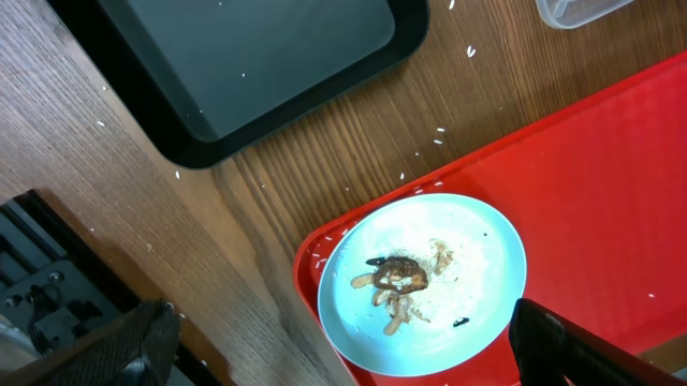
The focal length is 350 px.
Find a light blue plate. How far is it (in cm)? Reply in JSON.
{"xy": [415, 353], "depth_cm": 33.6}
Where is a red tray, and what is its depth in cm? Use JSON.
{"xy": [581, 176], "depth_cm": 30.4}
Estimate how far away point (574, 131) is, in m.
0.290
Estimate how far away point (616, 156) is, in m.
0.302
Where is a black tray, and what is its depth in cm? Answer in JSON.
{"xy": [196, 138], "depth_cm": 25.2}
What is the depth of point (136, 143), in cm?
25.2
